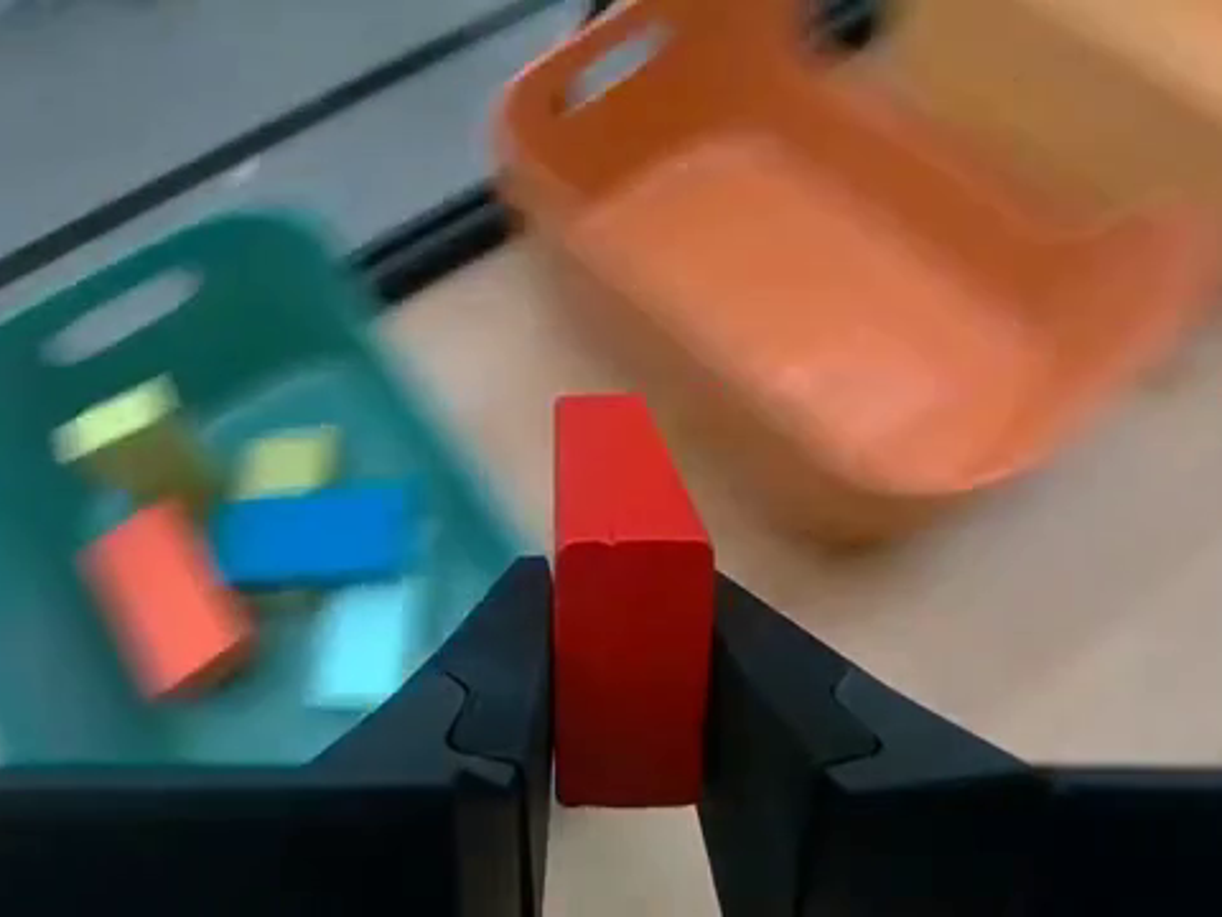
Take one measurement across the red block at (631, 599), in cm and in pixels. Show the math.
Actual span ≈ 1.5 cm
Opposite edges: (553, 599), (714, 599)
Apparent span = 714 - 553 = 161 px
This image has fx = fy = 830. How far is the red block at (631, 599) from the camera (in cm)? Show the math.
Depth = focal length * actual span / apparent span = 830 * 1.5 / 161 = 7.7 cm
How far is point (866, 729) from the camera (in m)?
0.063
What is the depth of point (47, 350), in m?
0.270
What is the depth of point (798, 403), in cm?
30.6
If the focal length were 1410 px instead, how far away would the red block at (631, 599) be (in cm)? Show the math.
Depth = focal length * actual span / apparent span = 1410 * 1.5 / 161 = 13.1 cm
